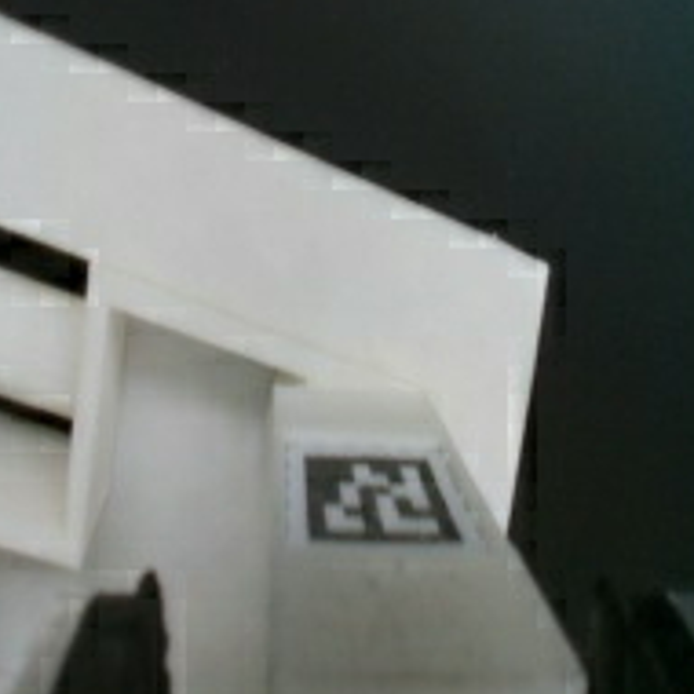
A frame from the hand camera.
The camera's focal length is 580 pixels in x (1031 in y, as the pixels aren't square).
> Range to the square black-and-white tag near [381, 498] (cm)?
I'd say 8 cm.
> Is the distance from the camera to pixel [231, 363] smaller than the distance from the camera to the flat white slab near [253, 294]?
no
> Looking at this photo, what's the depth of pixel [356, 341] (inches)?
Roughly 5 in.
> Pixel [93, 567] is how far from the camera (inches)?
It's roughly 6 in from the lens.
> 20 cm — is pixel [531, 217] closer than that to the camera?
yes
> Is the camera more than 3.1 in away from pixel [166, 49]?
yes
